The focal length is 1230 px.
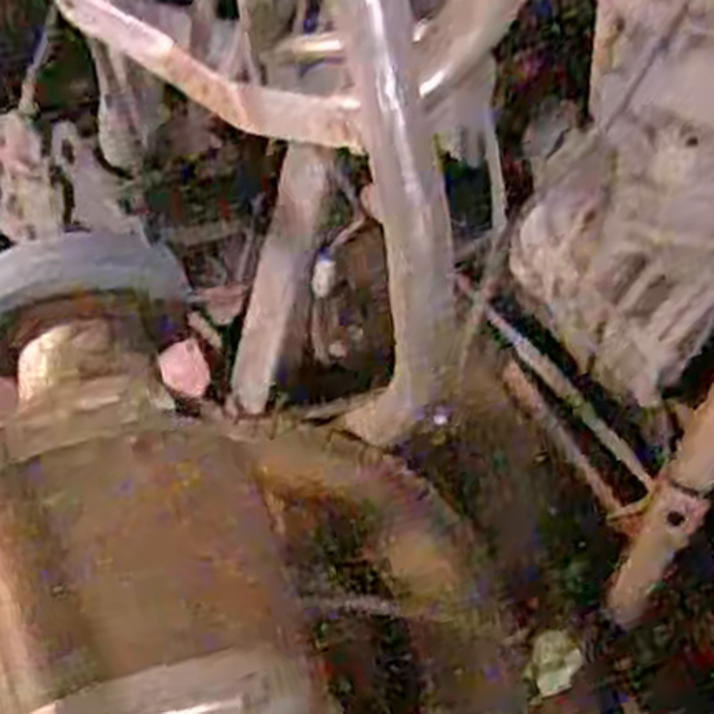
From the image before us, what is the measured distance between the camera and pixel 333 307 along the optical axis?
4.072 feet

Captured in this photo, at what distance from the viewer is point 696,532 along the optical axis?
3.709ft

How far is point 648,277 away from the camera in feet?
3.47

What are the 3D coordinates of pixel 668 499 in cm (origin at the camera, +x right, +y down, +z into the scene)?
(28.8, 13.2, 113.0)

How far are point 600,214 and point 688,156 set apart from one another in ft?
0.38

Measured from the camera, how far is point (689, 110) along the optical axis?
0.89 meters

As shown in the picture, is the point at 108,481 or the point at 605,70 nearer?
the point at 108,481

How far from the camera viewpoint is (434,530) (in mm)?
1149

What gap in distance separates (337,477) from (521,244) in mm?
276

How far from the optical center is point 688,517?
3.748 ft

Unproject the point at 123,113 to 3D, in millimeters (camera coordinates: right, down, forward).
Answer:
(-201, -207, 1094)

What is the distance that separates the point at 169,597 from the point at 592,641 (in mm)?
655

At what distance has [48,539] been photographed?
61.2cm

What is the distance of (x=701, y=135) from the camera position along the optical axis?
0.91 metres

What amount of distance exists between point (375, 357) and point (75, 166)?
33.9cm

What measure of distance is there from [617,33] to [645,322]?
0.28 m

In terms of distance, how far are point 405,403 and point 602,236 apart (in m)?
0.25

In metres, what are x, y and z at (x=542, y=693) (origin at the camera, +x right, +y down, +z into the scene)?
(0.181, 0.327, 1.168)

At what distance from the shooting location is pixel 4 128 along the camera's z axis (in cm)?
121.0
